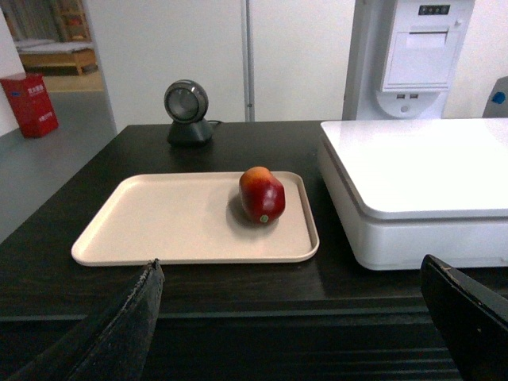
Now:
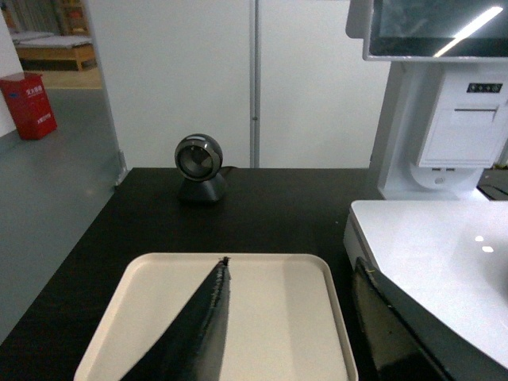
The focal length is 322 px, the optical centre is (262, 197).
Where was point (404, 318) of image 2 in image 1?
on the gripper
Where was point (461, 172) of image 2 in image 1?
[424, 99]
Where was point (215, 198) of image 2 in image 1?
[202, 139]
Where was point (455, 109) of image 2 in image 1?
[409, 33]
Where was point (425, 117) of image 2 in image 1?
[385, 43]
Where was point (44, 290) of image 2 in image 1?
[46, 203]
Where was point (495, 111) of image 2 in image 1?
[446, 33]
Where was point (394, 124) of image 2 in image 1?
[359, 55]
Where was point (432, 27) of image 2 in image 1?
out of view
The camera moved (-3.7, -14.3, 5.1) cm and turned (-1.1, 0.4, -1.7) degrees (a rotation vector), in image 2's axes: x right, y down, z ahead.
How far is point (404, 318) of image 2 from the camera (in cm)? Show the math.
Match in image 1: it moves with the camera, so can't triangulate
Depth by eye ≈ 7.2 cm
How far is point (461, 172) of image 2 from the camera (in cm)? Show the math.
Match in image 1: (424, 99)
Lens distortion: small
Without the rotation = (424, 99) rotated by (1.1, -0.4, 1.7) degrees = (425, 97)
Shift in y = 97 - 172 = -75 px
Pixels from centre = 97 - 197 = -100 px
Depth = (focal length * move down - pixels from centre * move ahead) / shift = (322 * (-14.3) - (-100) * 5.1) / (-75) = (-4604.6 - (-510)) / (-75) = -4094.6 / (-75) = 54.6 cm
